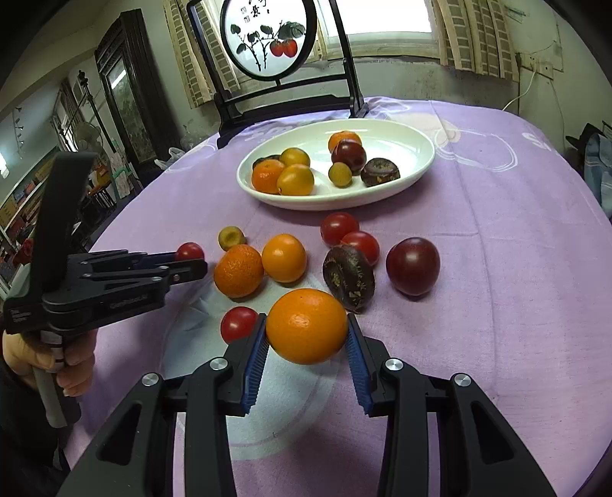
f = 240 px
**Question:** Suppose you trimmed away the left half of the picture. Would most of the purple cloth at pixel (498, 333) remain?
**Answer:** yes

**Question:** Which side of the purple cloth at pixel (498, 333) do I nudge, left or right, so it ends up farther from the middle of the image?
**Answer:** left

